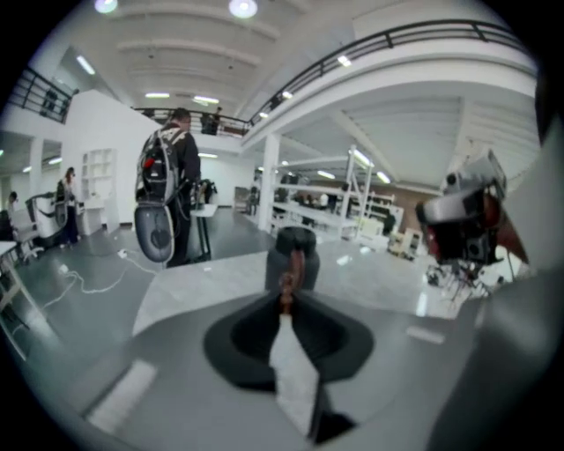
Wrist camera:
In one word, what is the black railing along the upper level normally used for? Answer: Safety
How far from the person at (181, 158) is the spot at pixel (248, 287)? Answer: Around 0.962 meters.
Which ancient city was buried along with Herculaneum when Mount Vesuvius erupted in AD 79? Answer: The city of Pompeii was buried in that eruption.
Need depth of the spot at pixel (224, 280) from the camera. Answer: It's 0.397 meters away.
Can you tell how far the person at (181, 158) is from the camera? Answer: It's roughly 0.736 meters from the lens.
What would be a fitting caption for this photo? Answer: A fisheye view across a bright, white-walled workspace with an upper balcony.
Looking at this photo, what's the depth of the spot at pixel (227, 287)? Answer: The spot at pixel (227, 287) sits about 0.371 meters away.
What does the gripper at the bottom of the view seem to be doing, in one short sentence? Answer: It seems to be holding or reaching for something over a pale surface, though the exact task isn't clear.
